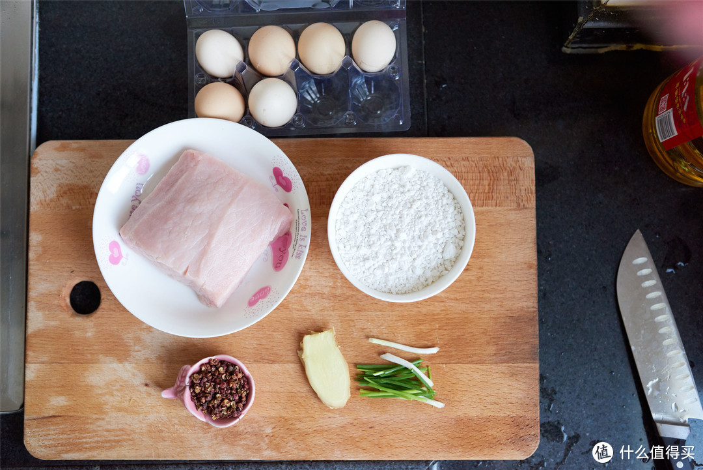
how wide the brown egg located at (219, 102) is, in centimeters? Answer in JSON.
Answer:
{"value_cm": 5}
how wide the pink ceramic cup located at (185, 391) is, in centimeters? Answer in JSON.
Answer:
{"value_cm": 6}
The length of the pink ceramic cup located at (185, 391) is what, in centimeters? Answer in JSON.
Answer:
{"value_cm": 9}
What's the camera's distance to the brown egg located at (219, 102), in centimeters? Answer in JSON.
Answer:
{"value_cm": 59}
Let's figure out how wide the white egg located at (373, 45) is. (in centimeters) Answer in JSON.
Answer:
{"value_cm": 5}
The ginger slice located at (325, 368) width, in centimeters? Answer in JSON.
Answer:
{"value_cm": 4}
